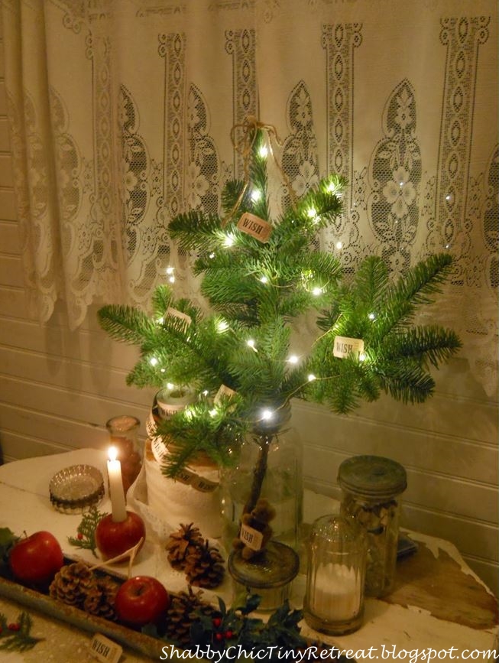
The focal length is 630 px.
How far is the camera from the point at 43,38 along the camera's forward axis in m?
1.22

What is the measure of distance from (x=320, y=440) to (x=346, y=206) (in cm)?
51

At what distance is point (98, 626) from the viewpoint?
2.96 ft

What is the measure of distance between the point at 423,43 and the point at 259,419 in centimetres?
62

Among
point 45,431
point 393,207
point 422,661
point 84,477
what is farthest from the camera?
point 45,431

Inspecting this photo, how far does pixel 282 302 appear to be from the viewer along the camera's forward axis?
3.17 ft

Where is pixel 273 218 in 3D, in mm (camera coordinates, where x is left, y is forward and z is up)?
(-44, 1115, 202)

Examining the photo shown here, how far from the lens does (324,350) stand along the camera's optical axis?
3.02 ft

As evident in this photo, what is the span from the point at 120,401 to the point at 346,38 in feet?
3.19

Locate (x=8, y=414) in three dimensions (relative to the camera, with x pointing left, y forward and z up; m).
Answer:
(0.63, 1.62, -0.22)

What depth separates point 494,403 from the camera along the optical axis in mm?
1146

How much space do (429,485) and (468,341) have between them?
35cm

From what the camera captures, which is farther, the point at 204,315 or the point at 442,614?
the point at 204,315

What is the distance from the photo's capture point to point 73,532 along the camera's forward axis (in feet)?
3.74

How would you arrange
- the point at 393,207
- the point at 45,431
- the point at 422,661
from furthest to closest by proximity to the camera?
the point at 45,431 → the point at 393,207 → the point at 422,661

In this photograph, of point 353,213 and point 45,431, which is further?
point 45,431

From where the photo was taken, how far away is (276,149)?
108cm

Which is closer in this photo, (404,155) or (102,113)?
(404,155)

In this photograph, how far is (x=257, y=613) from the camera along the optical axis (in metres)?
0.94

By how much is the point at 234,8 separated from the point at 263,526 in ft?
2.78

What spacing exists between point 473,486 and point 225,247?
675mm

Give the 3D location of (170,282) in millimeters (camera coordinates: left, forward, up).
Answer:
(155, 1233, 96)

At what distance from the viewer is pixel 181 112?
3.70ft
